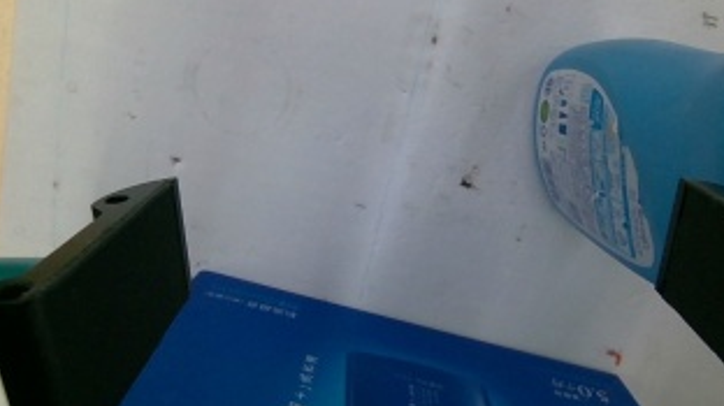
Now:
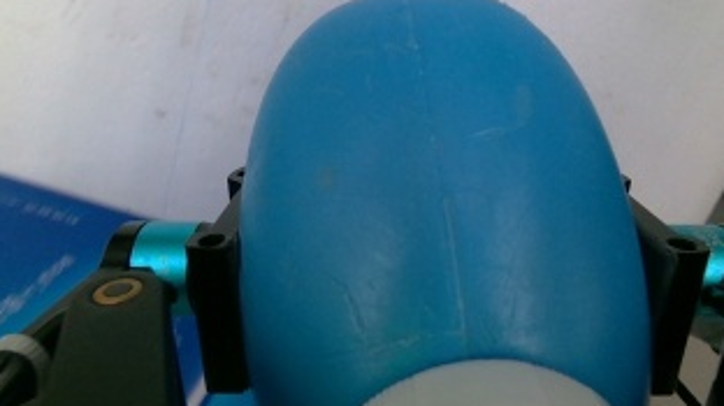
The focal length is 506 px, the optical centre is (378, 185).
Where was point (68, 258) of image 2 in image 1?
[310, 356]
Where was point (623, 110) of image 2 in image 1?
out of view
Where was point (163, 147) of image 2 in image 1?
[362, 236]
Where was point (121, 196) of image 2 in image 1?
[320, 285]
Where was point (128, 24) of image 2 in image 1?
[335, 125]
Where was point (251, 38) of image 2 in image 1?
[449, 129]
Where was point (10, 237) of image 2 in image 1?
[253, 337]
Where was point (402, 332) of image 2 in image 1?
out of view
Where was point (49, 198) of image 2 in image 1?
[259, 292]
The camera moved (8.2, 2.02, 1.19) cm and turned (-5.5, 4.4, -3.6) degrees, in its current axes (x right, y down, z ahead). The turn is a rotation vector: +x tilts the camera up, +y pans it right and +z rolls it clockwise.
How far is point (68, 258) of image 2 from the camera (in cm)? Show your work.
Same point in image 1: (310, 356)
Lens distortion: small
Without the rotation = (310, 356) rotated by (5.5, -4.4, 3.6) degrees = (263, 300)
Shift in x = 263 − 68 = 195 px
Pixels from centre = 263 − 378 = -115 px
Depth = (focal length × move right − pixels from centre × move ahead) / shift = (506 × 8.2 − (-115) × 1.19) / 195 = (4149.2 − (-136.85)) / 195 = 4286.05 / 195 = 22.0 cm
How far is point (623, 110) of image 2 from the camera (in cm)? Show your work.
Same point in image 1: out of view, so can't triangulate
Depth ≈ 26.9 cm
